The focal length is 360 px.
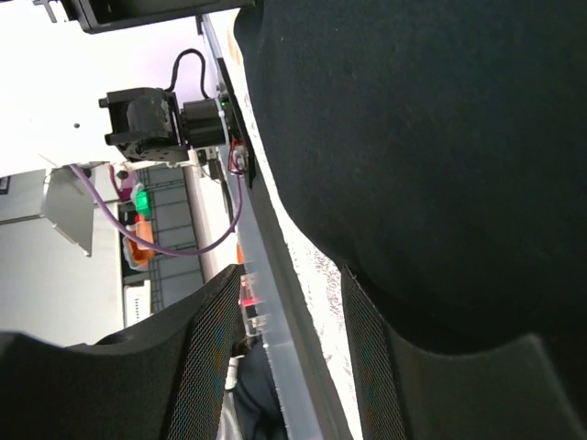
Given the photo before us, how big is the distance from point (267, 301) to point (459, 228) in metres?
0.48

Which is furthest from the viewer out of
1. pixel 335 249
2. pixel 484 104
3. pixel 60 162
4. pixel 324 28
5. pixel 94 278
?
pixel 94 278

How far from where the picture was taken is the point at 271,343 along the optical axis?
62.4cm

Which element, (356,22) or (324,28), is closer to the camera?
(356,22)

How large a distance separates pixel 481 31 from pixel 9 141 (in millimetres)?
488

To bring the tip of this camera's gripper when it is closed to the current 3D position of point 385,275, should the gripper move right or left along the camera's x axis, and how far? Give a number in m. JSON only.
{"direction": "right", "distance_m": 0.036}

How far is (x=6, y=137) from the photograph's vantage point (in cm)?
39.9

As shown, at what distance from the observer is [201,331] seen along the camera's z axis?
0.09m

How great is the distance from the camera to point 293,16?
158mm

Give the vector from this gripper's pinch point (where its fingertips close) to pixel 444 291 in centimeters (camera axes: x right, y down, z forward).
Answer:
(4.5, 0.0, -4.6)

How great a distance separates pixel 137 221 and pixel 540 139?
2.98 meters

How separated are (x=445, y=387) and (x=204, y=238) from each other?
263.4 centimetres

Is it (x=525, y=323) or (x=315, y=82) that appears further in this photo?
(x=315, y=82)

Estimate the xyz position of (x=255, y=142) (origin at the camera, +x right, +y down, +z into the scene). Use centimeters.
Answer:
(-4.0, -8.4, 37.3)

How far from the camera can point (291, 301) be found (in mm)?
358

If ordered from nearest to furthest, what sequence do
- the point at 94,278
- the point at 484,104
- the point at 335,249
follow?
the point at 484,104, the point at 335,249, the point at 94,278

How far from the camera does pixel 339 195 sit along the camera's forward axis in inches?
6.05

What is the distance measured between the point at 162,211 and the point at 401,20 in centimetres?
279.9

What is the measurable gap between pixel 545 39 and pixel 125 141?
419 millimetres

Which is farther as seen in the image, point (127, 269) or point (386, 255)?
point (127, 269)

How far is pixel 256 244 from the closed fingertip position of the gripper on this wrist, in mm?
398

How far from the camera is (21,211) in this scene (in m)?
2.76

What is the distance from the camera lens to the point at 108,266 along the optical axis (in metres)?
2.65

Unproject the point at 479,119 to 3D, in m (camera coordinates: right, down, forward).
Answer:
(0.041, -0.023, 0.080)

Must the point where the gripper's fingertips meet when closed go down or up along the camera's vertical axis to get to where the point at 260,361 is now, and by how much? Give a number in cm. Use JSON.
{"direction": "down", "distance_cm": 35.8}

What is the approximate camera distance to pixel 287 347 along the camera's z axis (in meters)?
0.45

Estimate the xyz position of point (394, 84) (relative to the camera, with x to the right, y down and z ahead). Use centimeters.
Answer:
(3.0, -4.1, 10.6)
